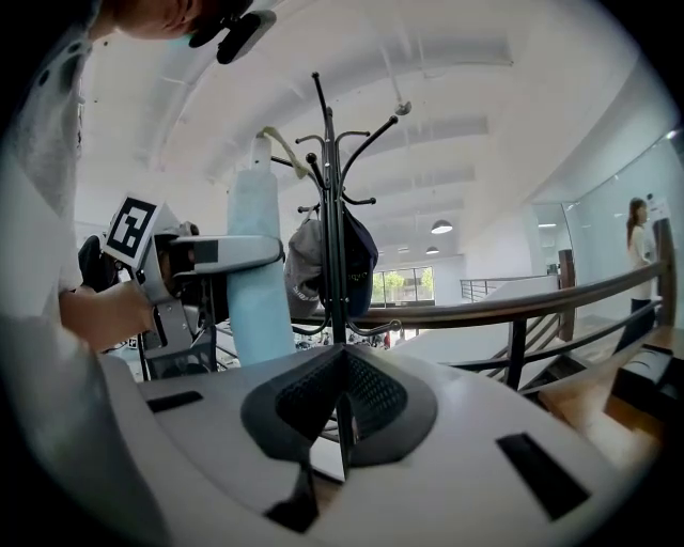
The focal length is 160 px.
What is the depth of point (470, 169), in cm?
271.6
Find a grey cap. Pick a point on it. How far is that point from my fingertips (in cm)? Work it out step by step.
Where the fingertips would meet: pixel (334, 345), depth: about 10.7 cm
Grey cap: pixel (305, 256), depth: about 37.6 cm
Ahead = object depth - fingertip depth = 37.6 - 10.7 = 26.9 cm
Right of the fingertips: about -8.6 cm
Down from the fingertips: about -8.4 cm
Total distance = sqrt(ahead^2 + right^2 + down^2) = sqrt(26.9^2 + (-8.6)^2 + (-8.4)^2) = 29.5 cm
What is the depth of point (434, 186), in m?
3.40
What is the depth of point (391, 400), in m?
0.06
